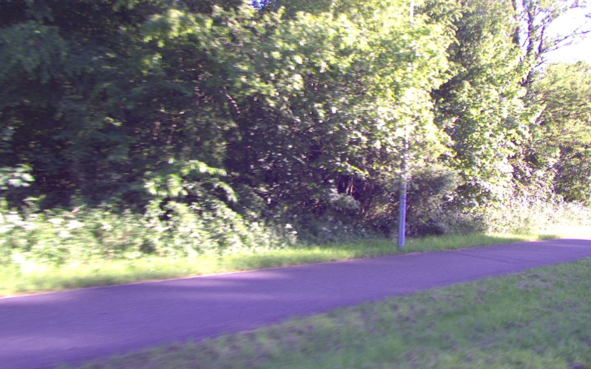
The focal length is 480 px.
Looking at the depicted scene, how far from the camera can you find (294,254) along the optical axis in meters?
9.88

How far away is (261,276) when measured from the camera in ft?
26.8

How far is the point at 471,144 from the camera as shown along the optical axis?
62.8ft

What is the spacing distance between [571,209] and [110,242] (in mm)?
23498

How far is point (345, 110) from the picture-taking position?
1052 cm

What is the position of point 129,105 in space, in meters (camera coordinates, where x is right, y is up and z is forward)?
(-3.89, 1.78, 11.18)

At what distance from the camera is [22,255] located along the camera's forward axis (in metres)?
7.50

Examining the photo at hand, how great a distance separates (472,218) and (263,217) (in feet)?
28.6

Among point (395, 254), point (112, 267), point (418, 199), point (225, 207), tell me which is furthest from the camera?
point (418, 199)

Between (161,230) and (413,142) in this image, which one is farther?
(413,142)

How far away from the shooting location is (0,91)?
1128 centimetres

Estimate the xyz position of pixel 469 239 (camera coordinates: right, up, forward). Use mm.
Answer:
(5351, -1630, 14830)

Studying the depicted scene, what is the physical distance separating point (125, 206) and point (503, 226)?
14334mm

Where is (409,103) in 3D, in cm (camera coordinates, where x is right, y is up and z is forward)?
(297, 205, 1272)

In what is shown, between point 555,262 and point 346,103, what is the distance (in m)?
6.10

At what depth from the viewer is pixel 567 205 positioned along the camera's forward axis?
24.9 m

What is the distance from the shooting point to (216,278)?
7835mm

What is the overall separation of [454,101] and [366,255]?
30.9ft

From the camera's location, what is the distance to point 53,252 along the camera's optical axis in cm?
790

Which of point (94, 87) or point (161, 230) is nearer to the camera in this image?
point (161, 230)

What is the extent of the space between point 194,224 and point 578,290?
23.1 ft

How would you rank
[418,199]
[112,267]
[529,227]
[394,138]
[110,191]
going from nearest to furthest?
[112,267], [110,191], [394,138], [418,199], [529,227]

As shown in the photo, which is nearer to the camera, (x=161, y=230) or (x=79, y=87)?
(x=161, y=230)
